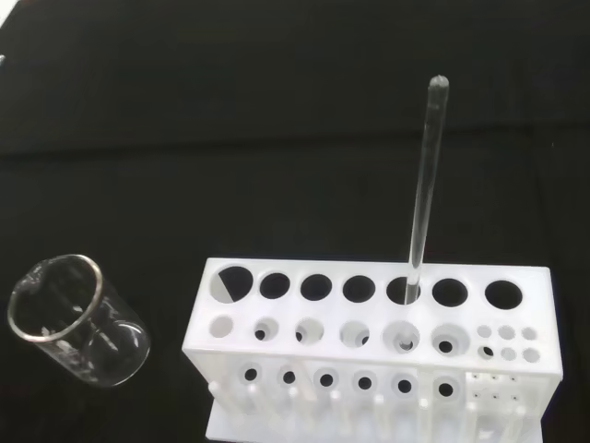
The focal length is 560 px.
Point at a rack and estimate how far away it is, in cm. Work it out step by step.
Location: (379, 351)
Edges: (182, 349), (560, 357)
Apparent size = √((560 − 182)² + (357 − 349)²) = 378 px
Actual size ≈ 22.6 cm
Depth = focal length × actual size ÷ apparent size = 560 × 22.6 ÷ 378 = 33.5 cm
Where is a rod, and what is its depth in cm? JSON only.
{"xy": [423, 185], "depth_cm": 28.7}
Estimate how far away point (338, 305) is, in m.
0.361
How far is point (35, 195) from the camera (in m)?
0.602
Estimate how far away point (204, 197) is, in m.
0.560
